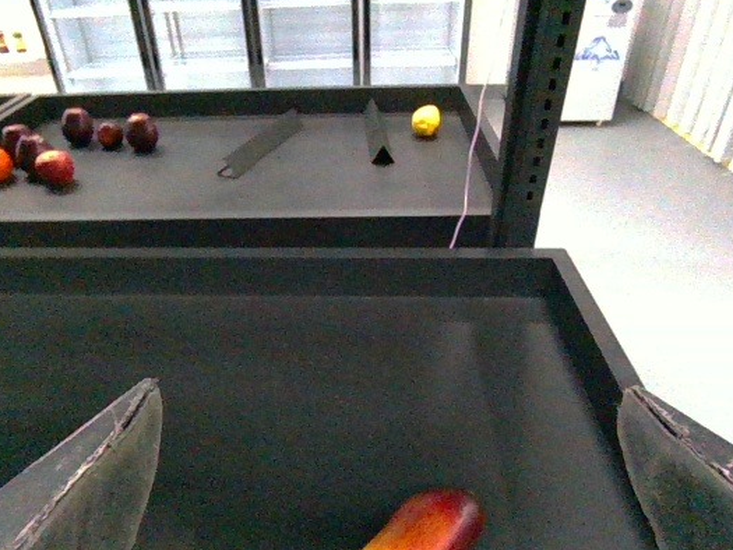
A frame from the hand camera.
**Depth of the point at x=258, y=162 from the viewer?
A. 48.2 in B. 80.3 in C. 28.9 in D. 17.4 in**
A.

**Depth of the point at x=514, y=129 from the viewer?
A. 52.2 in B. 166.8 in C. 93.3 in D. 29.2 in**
D.

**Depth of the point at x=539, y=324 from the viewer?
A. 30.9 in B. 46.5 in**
A.

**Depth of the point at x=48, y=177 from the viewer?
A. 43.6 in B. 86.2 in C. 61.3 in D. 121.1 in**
A.

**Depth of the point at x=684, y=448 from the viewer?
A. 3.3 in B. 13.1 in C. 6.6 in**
A.

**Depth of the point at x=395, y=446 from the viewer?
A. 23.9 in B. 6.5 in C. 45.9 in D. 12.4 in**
A.

